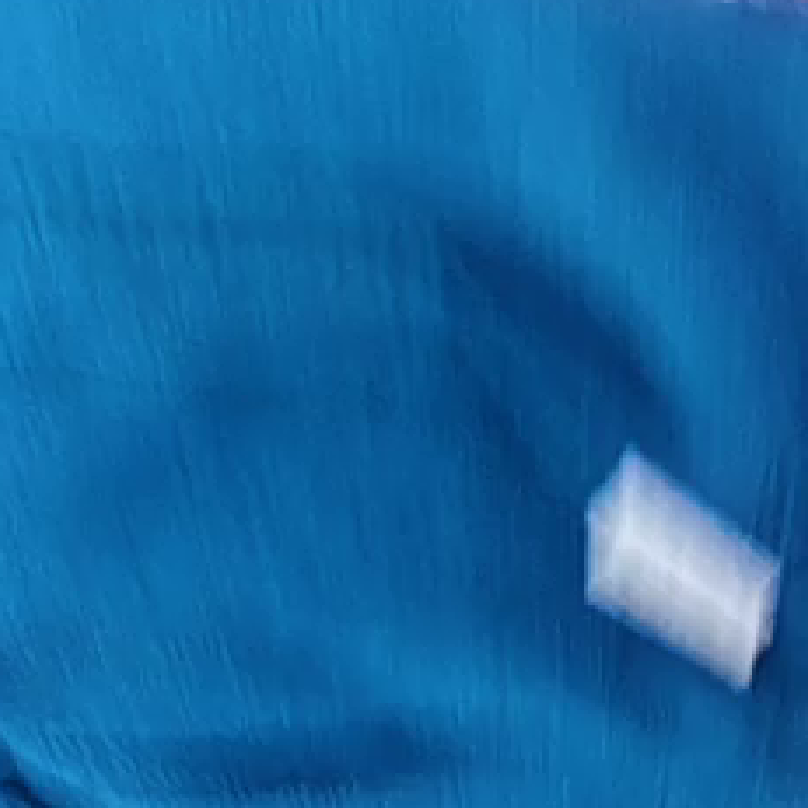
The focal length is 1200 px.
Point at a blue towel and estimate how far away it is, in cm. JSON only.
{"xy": [43, 365], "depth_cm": 16.3}
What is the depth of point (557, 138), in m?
0.152
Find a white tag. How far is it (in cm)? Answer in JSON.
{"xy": [673, 568], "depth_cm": 15.4}
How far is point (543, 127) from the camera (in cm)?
15.2
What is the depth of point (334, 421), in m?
0.159
